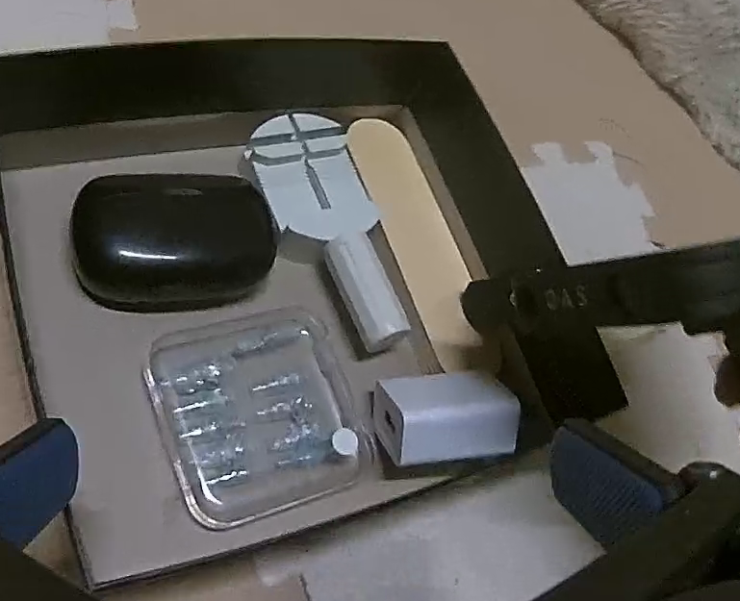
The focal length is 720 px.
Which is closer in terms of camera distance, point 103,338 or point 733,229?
point 103,338

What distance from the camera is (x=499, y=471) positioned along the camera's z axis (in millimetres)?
303

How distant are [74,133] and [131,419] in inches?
4.58

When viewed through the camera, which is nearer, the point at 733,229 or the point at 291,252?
the point at 291,252

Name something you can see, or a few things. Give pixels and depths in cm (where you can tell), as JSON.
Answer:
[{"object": "clear blister pack", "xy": [263, 412]}, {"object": "black open box", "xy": [218, 62], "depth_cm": 26.6}, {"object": "black case", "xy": [169, 239], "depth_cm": 25.7}, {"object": "white charger block", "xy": [446, 414], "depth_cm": 25.9}, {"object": "beige flat stick", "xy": [406, 219], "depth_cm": 32.3}]

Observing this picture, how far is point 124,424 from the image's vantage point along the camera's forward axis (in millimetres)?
248

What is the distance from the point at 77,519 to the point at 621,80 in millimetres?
456

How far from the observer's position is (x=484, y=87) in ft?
1.37

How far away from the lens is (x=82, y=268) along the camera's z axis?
248mm

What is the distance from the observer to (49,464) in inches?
4.81

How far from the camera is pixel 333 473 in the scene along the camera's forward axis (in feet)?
0.88

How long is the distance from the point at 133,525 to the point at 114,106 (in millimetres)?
159

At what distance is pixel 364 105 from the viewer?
0.33 m

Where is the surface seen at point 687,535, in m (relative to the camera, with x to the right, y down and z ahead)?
(0.040, 0.030, 0.081)

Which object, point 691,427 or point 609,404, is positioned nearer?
point 609,404

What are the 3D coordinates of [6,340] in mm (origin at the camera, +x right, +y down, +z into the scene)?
(-135, 17, 244)

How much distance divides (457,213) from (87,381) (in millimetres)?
179

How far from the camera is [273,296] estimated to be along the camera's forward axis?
29.7 centimetres
